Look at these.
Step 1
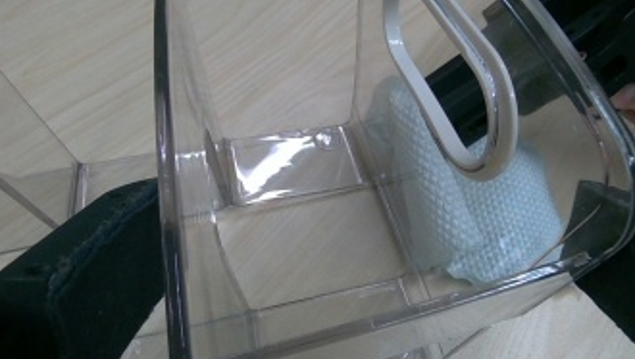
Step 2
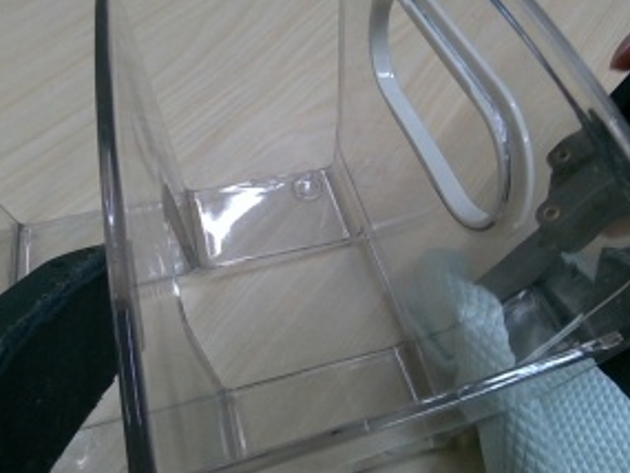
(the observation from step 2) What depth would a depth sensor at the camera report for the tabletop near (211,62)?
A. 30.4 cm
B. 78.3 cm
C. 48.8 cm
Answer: A.
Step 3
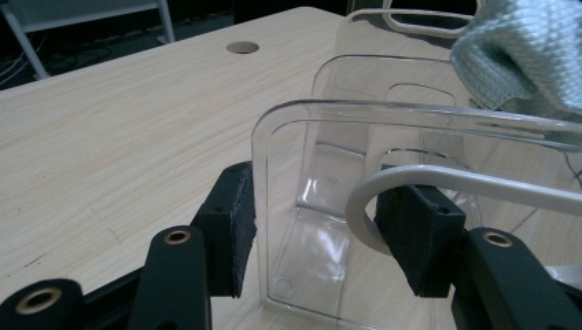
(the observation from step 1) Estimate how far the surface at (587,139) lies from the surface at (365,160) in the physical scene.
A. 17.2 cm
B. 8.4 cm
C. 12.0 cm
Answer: A.
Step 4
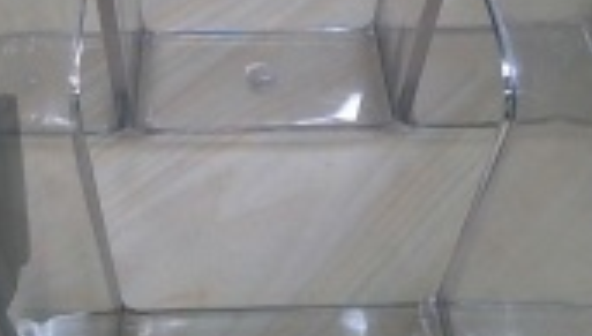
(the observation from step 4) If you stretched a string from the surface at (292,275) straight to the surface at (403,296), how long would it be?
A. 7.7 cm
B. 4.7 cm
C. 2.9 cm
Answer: C.
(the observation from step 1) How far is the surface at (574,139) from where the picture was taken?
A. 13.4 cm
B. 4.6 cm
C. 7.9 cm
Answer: C.
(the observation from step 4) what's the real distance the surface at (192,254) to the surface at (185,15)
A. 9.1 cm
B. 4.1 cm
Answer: A.
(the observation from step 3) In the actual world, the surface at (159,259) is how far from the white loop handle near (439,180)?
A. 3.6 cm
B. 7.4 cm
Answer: B.
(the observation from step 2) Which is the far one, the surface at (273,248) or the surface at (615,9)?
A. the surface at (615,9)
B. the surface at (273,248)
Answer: A.
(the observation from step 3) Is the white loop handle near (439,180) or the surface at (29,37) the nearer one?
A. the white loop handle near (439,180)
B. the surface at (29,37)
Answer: A.
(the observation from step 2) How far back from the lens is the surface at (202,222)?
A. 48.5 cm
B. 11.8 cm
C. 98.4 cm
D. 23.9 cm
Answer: D.
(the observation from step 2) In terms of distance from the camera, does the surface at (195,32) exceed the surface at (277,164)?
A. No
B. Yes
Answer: B.
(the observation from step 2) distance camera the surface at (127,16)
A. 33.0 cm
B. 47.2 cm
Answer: A.
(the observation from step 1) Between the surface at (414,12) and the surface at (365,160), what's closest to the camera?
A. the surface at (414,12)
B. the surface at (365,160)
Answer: B.
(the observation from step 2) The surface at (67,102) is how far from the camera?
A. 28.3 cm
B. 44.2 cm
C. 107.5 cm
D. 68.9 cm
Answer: A.
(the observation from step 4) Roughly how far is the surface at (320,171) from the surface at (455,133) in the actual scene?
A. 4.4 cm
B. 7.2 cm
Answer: A.
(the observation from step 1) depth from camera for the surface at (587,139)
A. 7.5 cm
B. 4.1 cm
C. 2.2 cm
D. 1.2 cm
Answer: A.
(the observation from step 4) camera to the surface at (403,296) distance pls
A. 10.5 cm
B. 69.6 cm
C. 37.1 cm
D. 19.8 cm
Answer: D.
